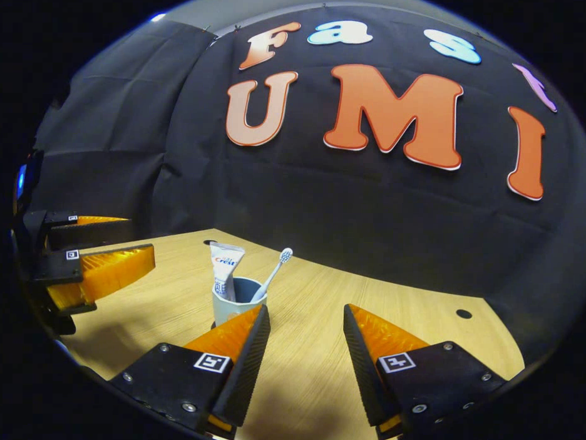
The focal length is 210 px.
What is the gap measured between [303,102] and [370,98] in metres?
0.20

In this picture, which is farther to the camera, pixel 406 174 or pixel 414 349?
pixel 406 174

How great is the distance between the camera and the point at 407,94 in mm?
332

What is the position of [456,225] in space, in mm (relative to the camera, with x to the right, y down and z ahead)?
(390, 12, 360)

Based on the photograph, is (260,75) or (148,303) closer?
(148,303)

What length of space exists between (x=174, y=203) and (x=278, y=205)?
1.384ft

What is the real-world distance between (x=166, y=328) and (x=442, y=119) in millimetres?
740

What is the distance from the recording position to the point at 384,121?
0.39 m

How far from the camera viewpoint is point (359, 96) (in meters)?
0.39

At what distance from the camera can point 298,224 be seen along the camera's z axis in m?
0.59

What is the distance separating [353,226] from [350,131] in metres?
0.28

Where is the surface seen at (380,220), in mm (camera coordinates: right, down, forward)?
(217, 0, 460)

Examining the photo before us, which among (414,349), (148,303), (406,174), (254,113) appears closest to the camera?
(414,349)

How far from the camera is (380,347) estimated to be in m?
0.08

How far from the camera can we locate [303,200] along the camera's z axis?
0.56 m

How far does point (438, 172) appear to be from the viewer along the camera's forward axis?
35.9cm

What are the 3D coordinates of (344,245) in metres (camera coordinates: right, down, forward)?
(0.140, 0.079, 0.531)

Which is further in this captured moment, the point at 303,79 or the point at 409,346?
the point at 303,79

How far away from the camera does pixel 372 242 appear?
1.601 feet

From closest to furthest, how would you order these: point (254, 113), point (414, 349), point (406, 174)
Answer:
point (414, 349) < point (406, 174) < point (254, 113)

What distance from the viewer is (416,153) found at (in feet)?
1.23

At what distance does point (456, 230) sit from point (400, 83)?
442 mm

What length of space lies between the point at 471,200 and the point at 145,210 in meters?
1.05
